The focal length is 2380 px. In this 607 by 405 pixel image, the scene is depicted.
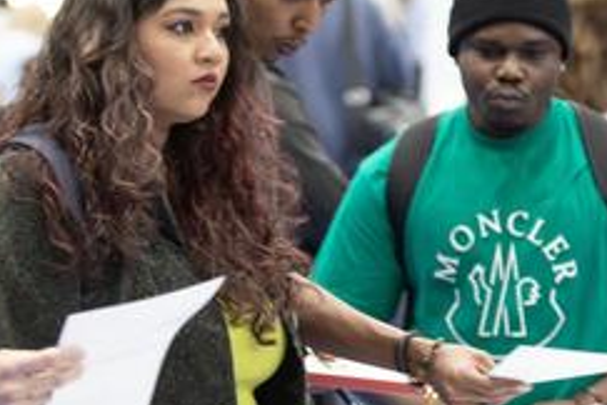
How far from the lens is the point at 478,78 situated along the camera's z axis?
3813mm

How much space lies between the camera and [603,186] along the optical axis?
151 inches

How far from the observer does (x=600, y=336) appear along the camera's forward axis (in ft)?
12.6

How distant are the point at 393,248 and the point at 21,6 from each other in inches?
333

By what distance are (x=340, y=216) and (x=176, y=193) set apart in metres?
0.84

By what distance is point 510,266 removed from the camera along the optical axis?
3.79m

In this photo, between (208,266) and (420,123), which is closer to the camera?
(208,266)

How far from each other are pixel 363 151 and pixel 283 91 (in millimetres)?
3836

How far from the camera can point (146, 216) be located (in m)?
3.00

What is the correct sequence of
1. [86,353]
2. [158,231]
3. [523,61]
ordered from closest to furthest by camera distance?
1. [86,353]
2. [158,231]
3. [523,61]

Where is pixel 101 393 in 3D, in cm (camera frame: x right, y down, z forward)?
(-21, 20, 249)

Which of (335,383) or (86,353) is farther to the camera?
(335,383)

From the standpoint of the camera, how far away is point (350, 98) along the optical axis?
26.0 feet

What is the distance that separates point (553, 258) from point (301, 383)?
730 mm

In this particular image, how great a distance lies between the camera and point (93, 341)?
2.46 m

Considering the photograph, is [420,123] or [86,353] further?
[420,123]

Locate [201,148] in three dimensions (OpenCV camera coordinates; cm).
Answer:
(-14, -7, 318)

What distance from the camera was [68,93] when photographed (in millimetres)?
2998

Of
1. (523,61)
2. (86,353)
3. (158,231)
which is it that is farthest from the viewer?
(523,61)

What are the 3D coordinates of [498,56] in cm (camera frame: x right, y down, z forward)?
(31, -23, 380)

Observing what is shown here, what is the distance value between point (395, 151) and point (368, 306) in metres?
0.26

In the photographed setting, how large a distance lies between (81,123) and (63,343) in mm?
590

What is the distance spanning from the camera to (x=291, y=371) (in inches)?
126
